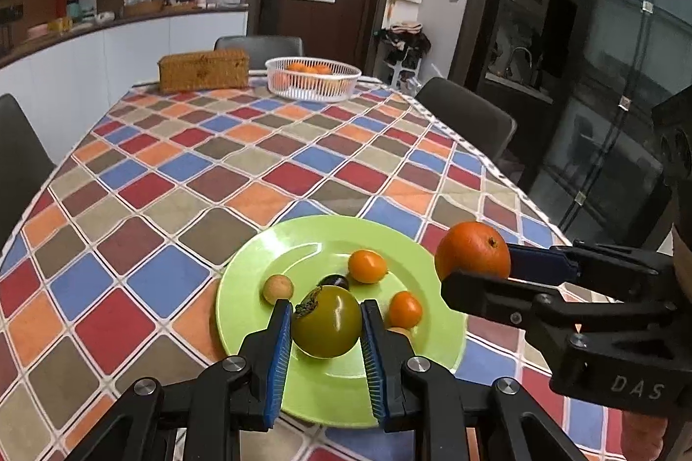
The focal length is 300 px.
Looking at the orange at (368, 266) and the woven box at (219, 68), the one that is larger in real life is the woven box.
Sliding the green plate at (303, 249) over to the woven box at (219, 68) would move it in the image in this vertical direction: up.
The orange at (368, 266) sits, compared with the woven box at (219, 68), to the right in the photo.
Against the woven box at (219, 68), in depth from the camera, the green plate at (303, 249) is closer.
